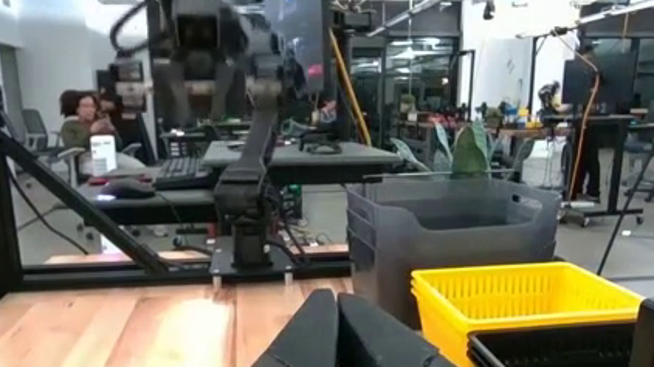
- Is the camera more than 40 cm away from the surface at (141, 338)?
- yes
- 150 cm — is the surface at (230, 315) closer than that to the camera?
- yes
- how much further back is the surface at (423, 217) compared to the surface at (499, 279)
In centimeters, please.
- approx. 21.0 cm
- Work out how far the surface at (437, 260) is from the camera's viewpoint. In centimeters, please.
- approx. 54.9 cm
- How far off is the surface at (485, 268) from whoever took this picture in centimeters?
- approx. 48.2 cm
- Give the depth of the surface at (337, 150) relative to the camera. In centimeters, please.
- approx. 125.2 cm
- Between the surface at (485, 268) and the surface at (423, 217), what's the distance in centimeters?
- approx. 21.7 cm
